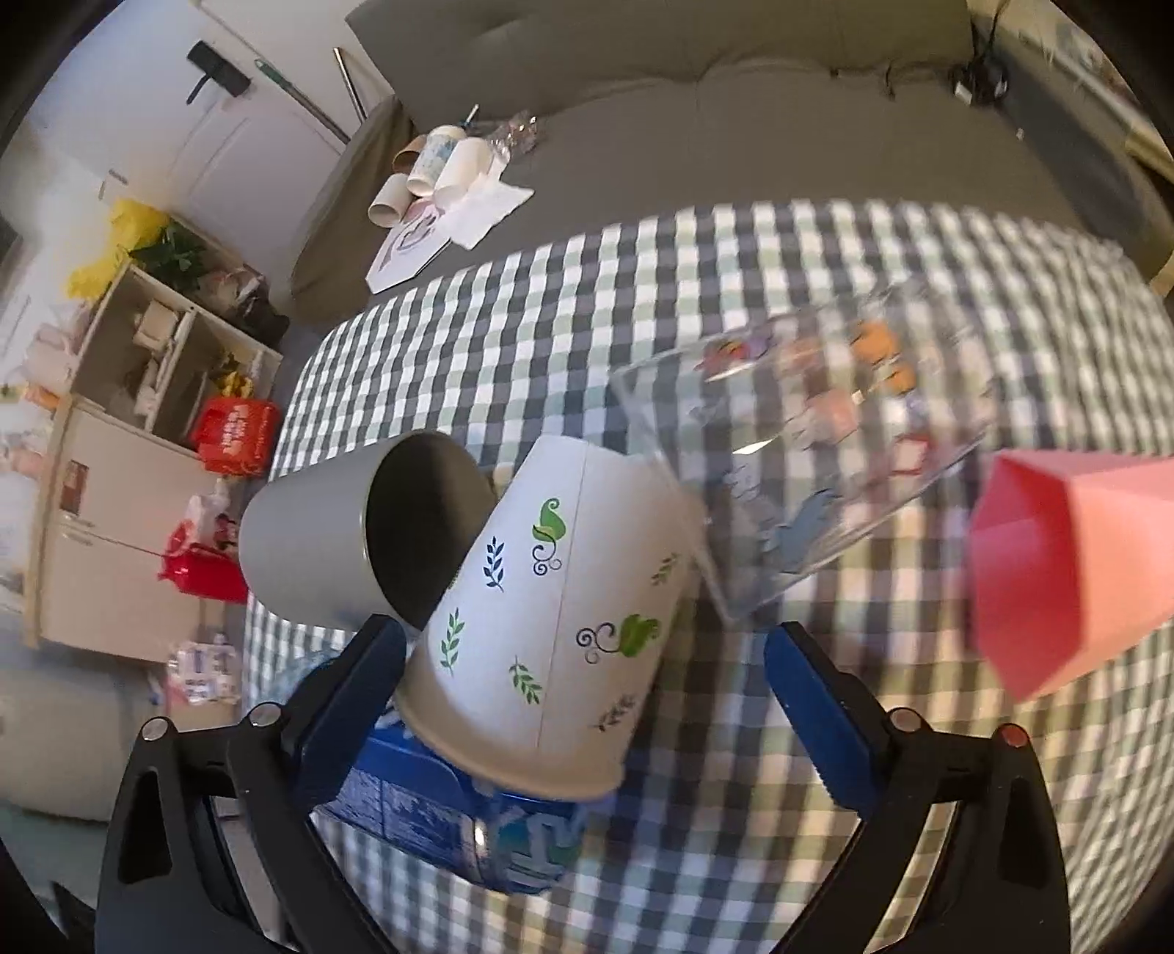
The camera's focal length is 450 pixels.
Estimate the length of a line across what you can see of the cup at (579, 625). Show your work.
True size ≈ 5.4 cm
Opposite edges: (453, 584), (661, 652)
Size in the image = √((661 - 453)² + (652 - 584)²) = 219 px
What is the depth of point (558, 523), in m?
0.103
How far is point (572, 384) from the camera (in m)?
0.183
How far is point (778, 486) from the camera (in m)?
0.085
